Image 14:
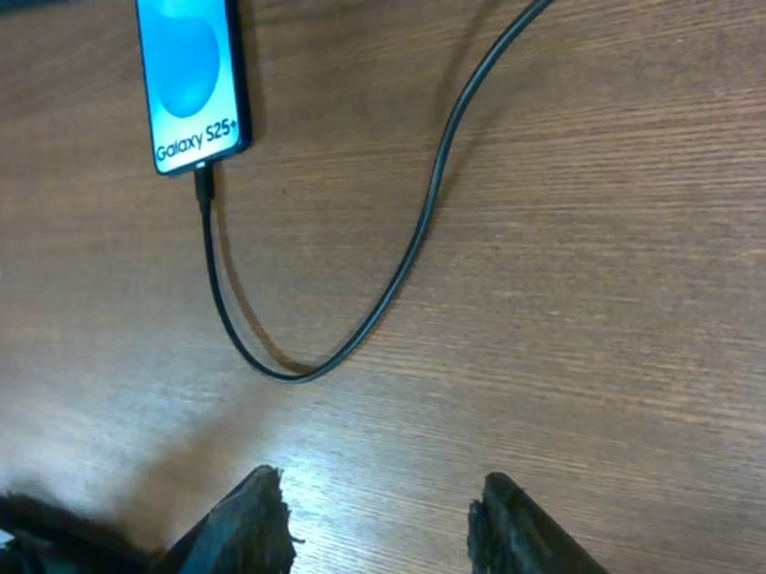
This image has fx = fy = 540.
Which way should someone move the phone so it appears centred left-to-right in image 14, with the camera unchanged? Right.
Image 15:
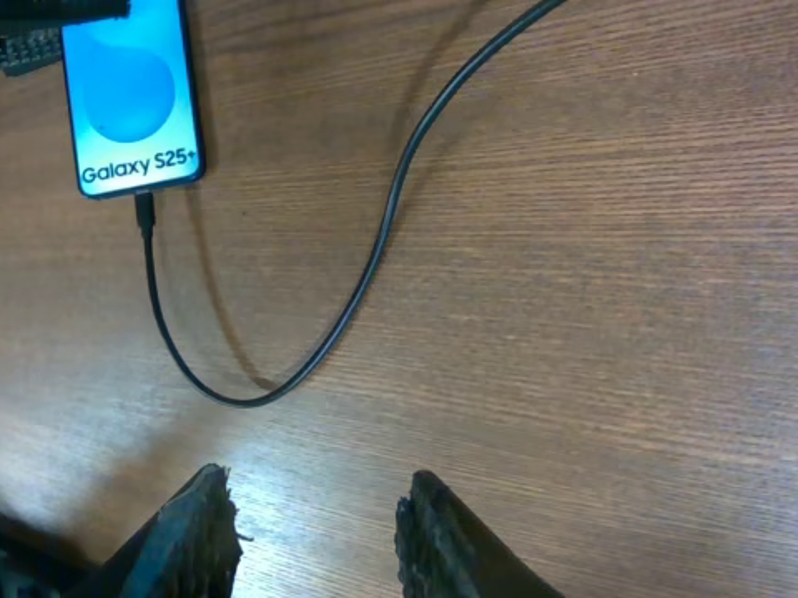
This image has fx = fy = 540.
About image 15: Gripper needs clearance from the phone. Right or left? Right.
